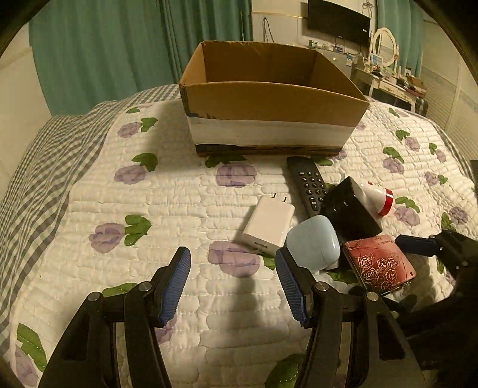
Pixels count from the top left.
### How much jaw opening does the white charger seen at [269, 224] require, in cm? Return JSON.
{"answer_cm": 3.9}

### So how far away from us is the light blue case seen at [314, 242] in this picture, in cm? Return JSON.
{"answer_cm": 14.5}

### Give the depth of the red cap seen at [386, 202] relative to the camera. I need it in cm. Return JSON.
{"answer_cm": 16.8}

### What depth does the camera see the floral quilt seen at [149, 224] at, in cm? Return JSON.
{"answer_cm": 17.7}

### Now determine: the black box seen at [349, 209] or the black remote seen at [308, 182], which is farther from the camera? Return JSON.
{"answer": "black remote"}

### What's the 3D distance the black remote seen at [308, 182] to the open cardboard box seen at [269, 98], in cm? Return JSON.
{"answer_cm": 10.6}

